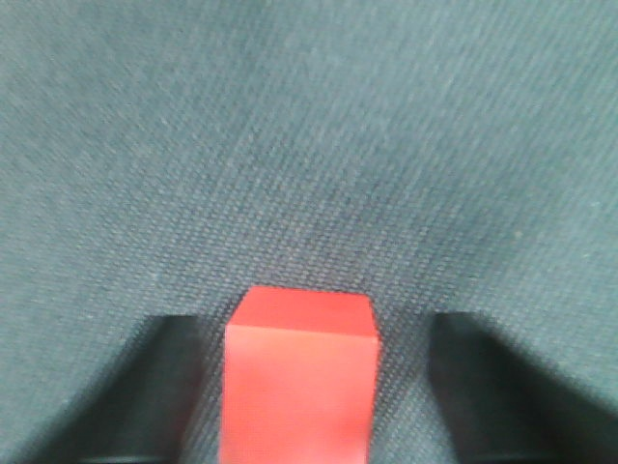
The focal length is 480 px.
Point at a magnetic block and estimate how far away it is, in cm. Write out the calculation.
Pixel: (299, 376)
Edges: (223, 374), (375, 381)
Span in pixels = sqrt((375 - 223)^2 + (381 - 374)^2) = 152 px
Physical span ≈ 3.4 cm
Depth = focal length * physical span / span in pixels = 480 * 3.4 / 152 = 10.7 cm
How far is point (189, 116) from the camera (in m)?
0.133
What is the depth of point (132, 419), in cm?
7.7
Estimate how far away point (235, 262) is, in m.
0.137
